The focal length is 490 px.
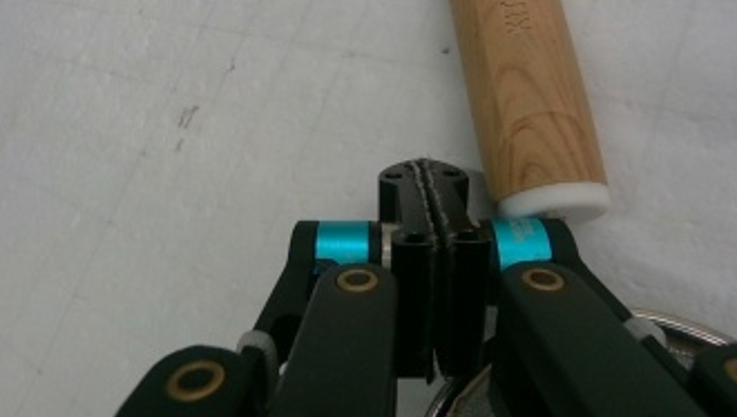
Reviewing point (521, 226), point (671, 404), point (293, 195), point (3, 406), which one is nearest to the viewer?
point (671, 404)

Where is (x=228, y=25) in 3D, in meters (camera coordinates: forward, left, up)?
(0.156, 0.046, 0.060)

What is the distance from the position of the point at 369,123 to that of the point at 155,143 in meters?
0.075

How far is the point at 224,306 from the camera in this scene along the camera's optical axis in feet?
0.421

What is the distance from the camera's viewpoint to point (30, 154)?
17.9 cm

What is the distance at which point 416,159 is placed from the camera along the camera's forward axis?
0.115m

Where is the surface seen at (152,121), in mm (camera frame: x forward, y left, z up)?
(158, 71, 29)

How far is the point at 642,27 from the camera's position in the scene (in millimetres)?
105

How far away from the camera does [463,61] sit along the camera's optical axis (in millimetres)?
113

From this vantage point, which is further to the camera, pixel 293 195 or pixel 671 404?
pixel 293 195

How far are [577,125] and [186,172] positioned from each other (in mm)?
109

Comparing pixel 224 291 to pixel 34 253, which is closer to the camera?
pixel 224 291

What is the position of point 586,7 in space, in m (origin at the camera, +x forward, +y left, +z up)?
(0.111, -0.051, 0.047)

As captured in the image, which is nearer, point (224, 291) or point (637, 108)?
point (637, 108)

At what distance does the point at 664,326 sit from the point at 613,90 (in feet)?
0.164

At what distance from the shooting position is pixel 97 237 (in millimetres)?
154

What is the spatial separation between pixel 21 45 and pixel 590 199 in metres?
0.229

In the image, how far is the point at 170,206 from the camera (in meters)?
0.145

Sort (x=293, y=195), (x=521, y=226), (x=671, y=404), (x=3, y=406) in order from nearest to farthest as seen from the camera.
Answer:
1. (x=671, y=404)
2. (x=521, y=226)
3. (x=293, y=195)
4. (x=3, y=406)

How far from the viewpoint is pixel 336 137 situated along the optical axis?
12.9 cm

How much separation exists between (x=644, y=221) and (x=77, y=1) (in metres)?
0.218

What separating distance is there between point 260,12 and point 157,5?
0.048 meters

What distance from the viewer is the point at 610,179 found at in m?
0.099
